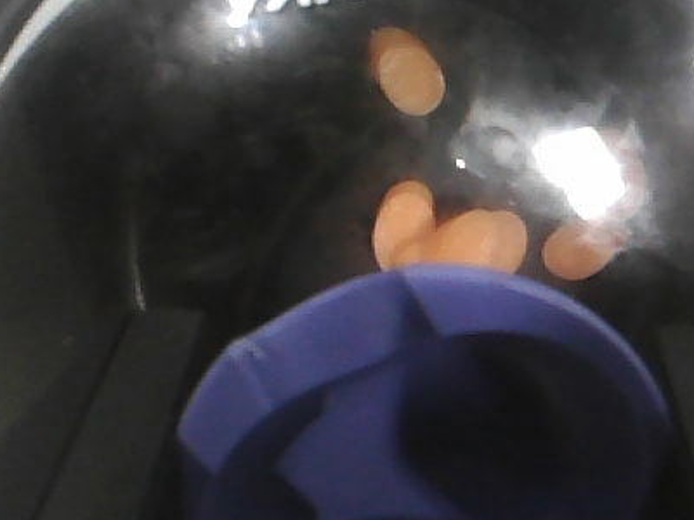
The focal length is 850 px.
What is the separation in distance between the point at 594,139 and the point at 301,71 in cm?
8.4

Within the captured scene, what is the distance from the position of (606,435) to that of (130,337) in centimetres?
5.6

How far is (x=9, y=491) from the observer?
0.267 ft

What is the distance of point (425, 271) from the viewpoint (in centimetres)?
8.8

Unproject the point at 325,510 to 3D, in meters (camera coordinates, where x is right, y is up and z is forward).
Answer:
(-0.002, -0.028, 0.098)

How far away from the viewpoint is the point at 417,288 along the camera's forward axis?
0.288 ft

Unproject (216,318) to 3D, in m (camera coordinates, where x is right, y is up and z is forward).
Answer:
(-0.036, -0.016, 0.246)

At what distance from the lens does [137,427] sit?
0.091 meters

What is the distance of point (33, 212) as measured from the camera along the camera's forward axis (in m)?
0.234

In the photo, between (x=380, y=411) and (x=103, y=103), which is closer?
(x=380, y=411)

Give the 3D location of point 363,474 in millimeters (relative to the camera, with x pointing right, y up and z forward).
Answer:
(2, -23, 97)

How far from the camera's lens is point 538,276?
245 millimetres

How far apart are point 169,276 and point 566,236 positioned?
11.2 cm

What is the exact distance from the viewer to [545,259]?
238 millimetres

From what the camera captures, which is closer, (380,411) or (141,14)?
(380,411)

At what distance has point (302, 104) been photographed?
233 millimetres

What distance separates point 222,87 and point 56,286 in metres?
0.068

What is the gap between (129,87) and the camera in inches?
9.02

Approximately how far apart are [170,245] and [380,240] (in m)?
0.058

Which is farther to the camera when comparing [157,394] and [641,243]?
[641,243]

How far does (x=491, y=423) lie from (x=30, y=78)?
176 mm
